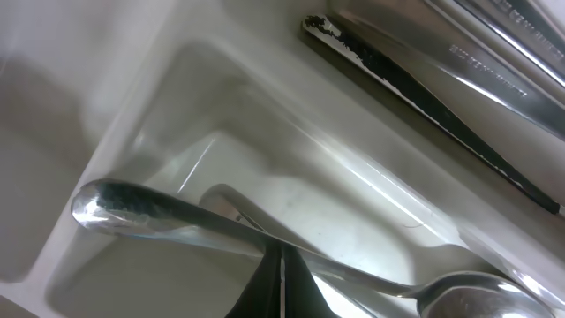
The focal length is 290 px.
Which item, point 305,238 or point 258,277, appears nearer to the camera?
point 258,277

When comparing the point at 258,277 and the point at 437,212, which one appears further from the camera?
the point at 437,212

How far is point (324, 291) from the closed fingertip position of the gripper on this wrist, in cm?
4.6

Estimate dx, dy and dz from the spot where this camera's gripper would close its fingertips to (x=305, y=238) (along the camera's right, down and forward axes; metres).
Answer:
(0.012, 0.001, 0.032)

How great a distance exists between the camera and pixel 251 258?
0.421ft

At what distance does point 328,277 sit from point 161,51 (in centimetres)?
11.7

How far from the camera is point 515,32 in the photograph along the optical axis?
0.313ft

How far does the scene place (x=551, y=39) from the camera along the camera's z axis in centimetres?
9.6

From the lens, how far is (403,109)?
4.31 inches

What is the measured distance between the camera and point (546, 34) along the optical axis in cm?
9.6

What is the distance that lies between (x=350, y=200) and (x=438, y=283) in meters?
0.053

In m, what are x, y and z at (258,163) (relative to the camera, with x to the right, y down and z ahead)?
(-0.009, 0.002, 0.119)

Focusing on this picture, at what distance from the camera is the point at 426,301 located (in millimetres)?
122

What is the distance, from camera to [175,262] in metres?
0.127

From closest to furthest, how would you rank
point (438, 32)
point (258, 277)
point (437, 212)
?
point (258, 277)
point (438, 32)
point (437, 212)

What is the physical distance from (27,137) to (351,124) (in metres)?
0.136

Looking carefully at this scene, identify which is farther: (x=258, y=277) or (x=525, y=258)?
(x=525, y=258)

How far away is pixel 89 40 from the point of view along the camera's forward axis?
0.363 ft

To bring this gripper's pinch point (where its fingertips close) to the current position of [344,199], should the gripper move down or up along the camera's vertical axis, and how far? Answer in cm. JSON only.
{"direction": "up", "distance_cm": 1.7}

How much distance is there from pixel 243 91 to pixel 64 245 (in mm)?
78

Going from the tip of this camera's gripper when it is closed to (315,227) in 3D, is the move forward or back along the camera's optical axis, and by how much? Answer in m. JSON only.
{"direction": "forward", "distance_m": 0.030}

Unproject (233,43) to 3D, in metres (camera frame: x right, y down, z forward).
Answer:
(-0.017, -0.043, 0.108)

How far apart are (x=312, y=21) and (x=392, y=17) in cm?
2.7

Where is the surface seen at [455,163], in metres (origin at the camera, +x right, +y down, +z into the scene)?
(0.070, 0.002, 0.113)

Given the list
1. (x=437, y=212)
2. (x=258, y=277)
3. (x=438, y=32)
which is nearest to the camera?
(x=258, y=277)

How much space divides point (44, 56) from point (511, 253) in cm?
20.8

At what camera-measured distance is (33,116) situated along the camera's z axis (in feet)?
0.392
